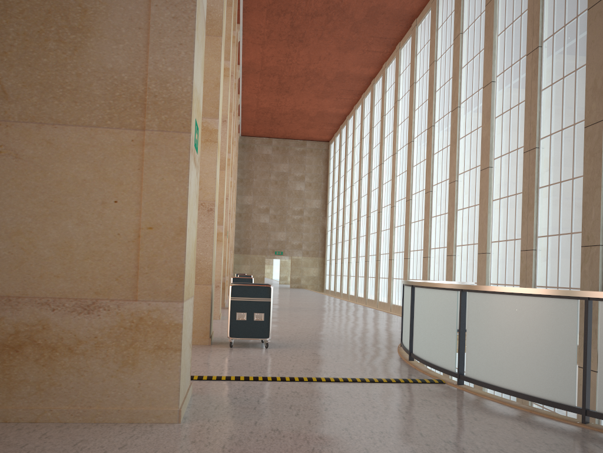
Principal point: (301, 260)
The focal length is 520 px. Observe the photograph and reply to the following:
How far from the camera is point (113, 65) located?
632 cm

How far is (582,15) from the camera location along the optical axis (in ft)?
52.2

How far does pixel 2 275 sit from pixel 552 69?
57.5 ft

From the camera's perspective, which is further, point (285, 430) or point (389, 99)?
point (389, 99)

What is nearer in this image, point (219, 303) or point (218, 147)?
point (218, 147)

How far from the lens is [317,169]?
6126 centimetres

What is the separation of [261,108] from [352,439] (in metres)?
47.0

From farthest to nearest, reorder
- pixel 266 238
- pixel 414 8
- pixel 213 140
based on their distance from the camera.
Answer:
pixel 266 238
pixel 414 8
pixel 213 140

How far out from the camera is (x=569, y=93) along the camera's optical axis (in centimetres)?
1639

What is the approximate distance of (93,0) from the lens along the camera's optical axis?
20.7ft

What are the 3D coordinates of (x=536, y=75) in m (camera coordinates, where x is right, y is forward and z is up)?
(8.12, 18.04, 6.41)

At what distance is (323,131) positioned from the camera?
5685 cm

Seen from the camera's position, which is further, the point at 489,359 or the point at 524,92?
the point at 524,92

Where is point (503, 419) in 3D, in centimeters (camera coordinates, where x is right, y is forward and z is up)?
(272, 701, -213)

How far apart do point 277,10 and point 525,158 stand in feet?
63.2

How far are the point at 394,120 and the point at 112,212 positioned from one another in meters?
31.2

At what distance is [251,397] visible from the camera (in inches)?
304

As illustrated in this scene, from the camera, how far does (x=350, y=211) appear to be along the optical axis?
1880 inches

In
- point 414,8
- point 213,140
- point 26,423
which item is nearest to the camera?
point 26,423

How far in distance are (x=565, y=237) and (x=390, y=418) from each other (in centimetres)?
1213

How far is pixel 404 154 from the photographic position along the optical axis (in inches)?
1299

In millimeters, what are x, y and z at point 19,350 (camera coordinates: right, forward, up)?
(-3307, 6103, -1045)

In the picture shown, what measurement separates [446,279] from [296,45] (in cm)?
2017
